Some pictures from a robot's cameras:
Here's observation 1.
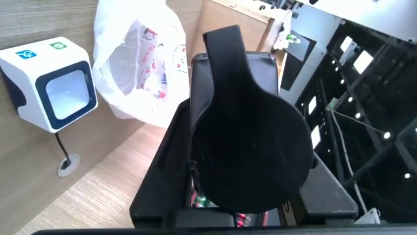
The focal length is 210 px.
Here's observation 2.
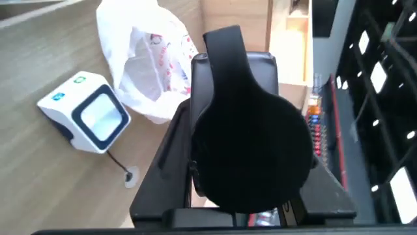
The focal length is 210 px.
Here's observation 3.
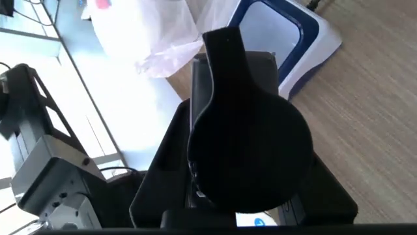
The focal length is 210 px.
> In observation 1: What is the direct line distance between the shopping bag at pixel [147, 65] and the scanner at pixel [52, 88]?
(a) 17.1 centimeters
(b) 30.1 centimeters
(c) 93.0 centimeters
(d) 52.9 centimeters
b
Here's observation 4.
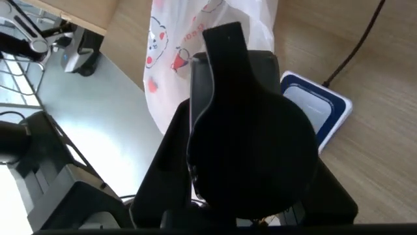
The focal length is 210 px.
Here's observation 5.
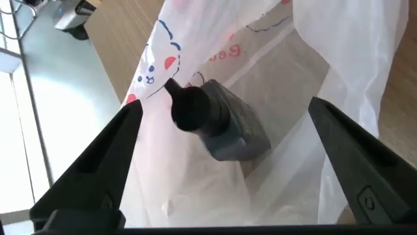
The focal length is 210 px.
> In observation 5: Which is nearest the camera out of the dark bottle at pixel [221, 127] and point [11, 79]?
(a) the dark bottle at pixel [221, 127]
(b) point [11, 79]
a
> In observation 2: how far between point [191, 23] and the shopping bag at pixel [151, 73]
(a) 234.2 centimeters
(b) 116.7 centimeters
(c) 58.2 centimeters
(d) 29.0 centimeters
d
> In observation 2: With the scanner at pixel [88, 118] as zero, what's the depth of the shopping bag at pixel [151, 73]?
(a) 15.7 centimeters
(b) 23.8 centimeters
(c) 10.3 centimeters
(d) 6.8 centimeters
b
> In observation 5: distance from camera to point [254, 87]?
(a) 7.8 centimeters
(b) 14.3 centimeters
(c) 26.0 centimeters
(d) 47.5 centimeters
c
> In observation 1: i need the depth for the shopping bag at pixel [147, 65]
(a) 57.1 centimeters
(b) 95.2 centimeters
a
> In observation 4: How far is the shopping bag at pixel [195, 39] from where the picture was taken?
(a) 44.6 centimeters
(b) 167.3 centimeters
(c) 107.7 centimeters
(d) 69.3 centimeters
a
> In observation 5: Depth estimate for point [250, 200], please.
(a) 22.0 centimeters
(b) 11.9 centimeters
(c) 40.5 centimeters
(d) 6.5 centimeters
a
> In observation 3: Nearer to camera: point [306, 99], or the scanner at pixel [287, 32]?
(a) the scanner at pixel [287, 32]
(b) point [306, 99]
a
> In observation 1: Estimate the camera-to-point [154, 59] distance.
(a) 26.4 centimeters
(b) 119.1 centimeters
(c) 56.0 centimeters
c
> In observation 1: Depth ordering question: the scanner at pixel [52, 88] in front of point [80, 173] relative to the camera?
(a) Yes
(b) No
a
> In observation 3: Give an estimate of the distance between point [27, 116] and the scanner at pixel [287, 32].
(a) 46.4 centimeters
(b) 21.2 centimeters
a
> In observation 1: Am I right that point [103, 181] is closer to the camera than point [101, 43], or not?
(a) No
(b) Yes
a
